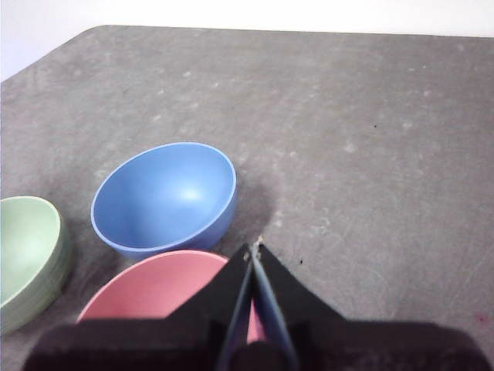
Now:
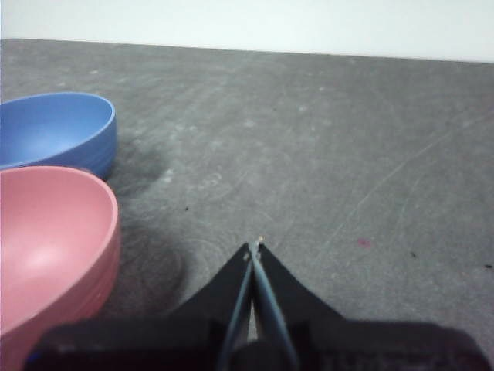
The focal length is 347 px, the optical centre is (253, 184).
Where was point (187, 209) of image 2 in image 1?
[301, 262]
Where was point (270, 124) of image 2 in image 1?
[372, 148]
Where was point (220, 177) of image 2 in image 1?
[328, 222]
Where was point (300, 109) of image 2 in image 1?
[404, 126]
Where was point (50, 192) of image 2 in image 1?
[197, 269]
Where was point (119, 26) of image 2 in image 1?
[202, 11]
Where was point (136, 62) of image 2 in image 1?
[224, 58]
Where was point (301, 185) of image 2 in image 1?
[412, 238]
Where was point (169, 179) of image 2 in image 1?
[280, 223]
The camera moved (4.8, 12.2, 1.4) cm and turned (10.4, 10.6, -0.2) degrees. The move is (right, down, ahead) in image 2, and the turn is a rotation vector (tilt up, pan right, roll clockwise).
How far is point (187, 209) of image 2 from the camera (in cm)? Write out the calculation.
Match in image 1: (301, 262)
Lens distortion: small
Corrected for the turn = (301, 262) rotated by (-10.4, -10.6, 0.2) degrees = (237, 331)
Disparity in y = 331 - 209 = 122 px
Pixels from centre = 331 - 184 = 147 px
Depth = (focal length * move down - pixels from centre * move ahead) / disparity = (347 * 12.2 - 147 * 1.4) / 122 = (4233.4 - 205.8) / 122 = 4027.6 / 122 = 33.0 cm
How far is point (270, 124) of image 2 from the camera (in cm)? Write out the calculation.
Match in image 1: (372, 148)
Lens distortion: small
Corrected for the turn = (372, 148) rotated by (-10.4, -10.6, 0.2) degrees = (303, 212)
Disparity in y = 212 - 124 = 88 px
Pixels from centre = 212 - 184 = 28 px
Depth = (focal length * move down - pixels from centre * move ahead) / disparity = (347 * 12.2 - 28 * 1.4) / 88 = (4233.4 - 39.2) / 88 = 4194.2 / 88 = 47.7 cm
